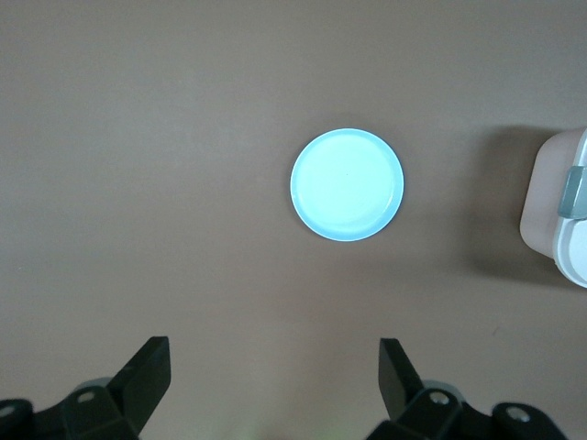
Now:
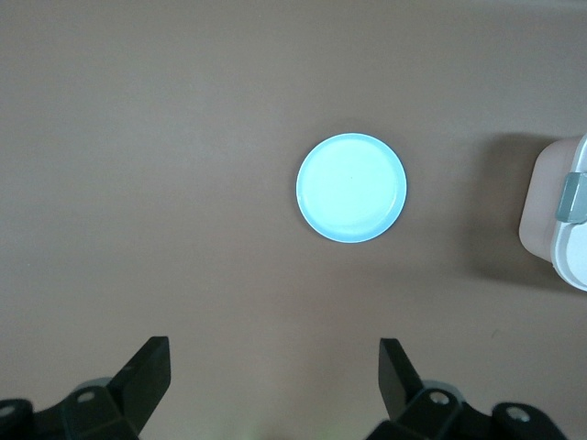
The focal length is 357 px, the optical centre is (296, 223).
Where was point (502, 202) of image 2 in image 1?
[502, 197]
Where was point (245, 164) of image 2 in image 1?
[238, 162]
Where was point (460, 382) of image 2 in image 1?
[461, 381]
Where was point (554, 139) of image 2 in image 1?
[556, 131]
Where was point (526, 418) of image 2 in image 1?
on the gripper
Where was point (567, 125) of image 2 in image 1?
[569, 116]
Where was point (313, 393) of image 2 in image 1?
[311, 394]
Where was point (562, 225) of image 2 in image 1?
[565, 221]
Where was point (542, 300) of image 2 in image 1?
[544, 297]
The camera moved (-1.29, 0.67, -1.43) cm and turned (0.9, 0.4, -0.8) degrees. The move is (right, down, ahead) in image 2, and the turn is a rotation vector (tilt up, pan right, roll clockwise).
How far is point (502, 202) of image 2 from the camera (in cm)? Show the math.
Same point in image 1: (502, 197)
Lens distortion: small
Corrected for the turn = (502, 197) rotated by (-0.9, -0.4, 0.8) degrees = (499, 206)
Disparity in y = 206 − 202 = 4 px, too small to triangulate
Estimated depth ≈ 60.9 cm
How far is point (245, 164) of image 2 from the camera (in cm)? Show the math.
Same point in image 1: (238, 162)
Lens distortion: small
Corrected for the turn = (238, 162) rotated by (-0.9, -0.4, 0.8) degrees = (236, 167)
Disparity in x = 236 − 245 = -9 px, too small to triangulate
Estimated depth ≈ 62.8 cm
